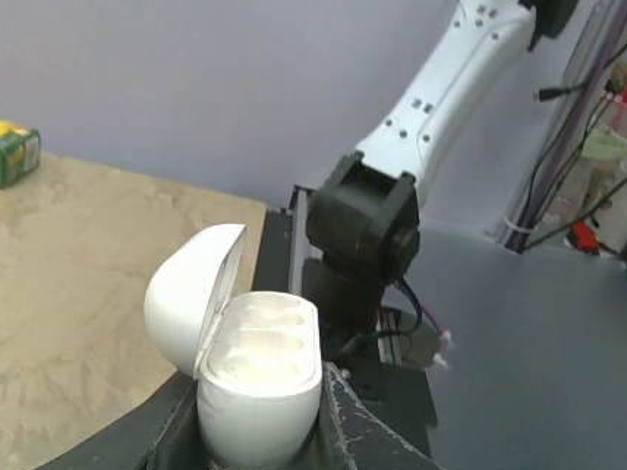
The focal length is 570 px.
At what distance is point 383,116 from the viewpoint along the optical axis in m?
0.728

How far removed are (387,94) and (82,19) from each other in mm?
373

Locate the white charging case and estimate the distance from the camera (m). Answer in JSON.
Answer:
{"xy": [255, 393], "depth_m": 0.100}

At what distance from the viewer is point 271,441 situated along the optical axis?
102 mm

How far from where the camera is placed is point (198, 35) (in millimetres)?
689

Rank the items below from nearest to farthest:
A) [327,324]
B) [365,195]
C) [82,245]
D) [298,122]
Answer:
[365,195] → [327,324] → [82,245] → [298,122]

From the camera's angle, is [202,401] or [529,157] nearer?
[202,401]

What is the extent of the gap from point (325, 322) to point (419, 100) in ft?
0.657

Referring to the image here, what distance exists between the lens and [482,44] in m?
0.473

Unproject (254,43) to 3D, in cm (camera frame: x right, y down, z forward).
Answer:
(-7.1, -22.5, 69.2)

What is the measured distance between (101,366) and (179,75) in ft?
1.368

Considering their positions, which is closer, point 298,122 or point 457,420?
point 457,420

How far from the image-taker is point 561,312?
652mm

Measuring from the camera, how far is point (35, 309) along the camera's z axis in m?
0.448

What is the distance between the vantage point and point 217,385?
10.2 cm

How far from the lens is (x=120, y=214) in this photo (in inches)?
24.21

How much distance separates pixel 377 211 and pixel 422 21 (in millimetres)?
345

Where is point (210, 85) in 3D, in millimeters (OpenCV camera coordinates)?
(-127, -183, 715)
